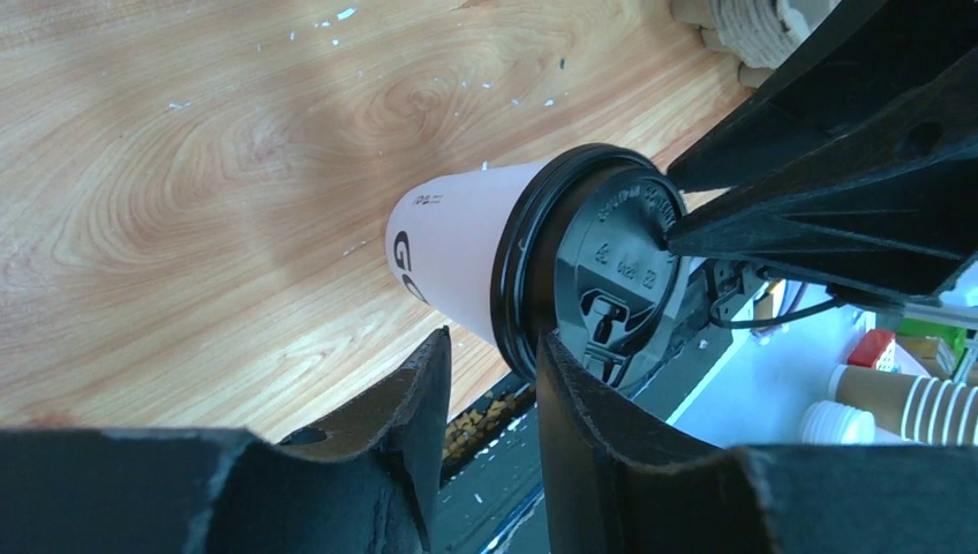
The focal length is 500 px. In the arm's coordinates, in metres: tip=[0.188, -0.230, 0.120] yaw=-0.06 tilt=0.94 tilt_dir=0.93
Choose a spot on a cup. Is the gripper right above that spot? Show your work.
Cup: pixel (524, 245)
Going straight down, the gripper lands at: (350, 288)
Gap right in the image ≈ 0.007 m
Gap up in the image ≈ 0.028 m
Image right, in the arm's axes = (cos(yaw), sin(yaw)) = (cos(-0.06), sin(-0.06)) = (0.998, -0.060)
Image up, in the arm's axes = (-sin(yaw), cos(yaw)) = (0.060, 0.998)
Move = gap right × image right + gap up × image up = 0.007 × (0.998, -0.060) + 0.028 × (0.060, 0.998) = (0.009, 0.028) m
Target = tip + move = (0.188, -0.230) + (0.009, 0.028) = (0.197, -0.202) m
Distance to move = √(0.009² + 0.028²) = 0.029 m
Lined up (within 0.02 m)? 0.029 ≥ 0.02, so no
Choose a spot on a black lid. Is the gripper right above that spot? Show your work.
Black lid: pixel (588, 279)
Going straight down, the gripper lands at: (350, 288)
Gap right in the image ≈ 0.030 m
Gap up in the image ≈ 0.018 m
Image right, in the arm's axes = (cos(yaw), sin(yaw)) = (cos(-0.06), sin(-0.06)) = (0.998, -0.060)
Image up, in the arm's axes = (-sin(yaw), cos(yaw)) = (0.060, 0.998)
Move = gap right × image right + gap up × image up = 0.030 × (0.998, -0.060) + 0.018 × (0.060, 0.998) = (0.031, 0.016) m
Target = tip + move = (0.188, -0.230) + (0.031, 0.016) = (0.219, -0.214) m
Distance to move = √(0.031² + 0.016²) = 0.035 m
Lined up (within 0.02 m)? 0.035 ≥ 0.02, so no
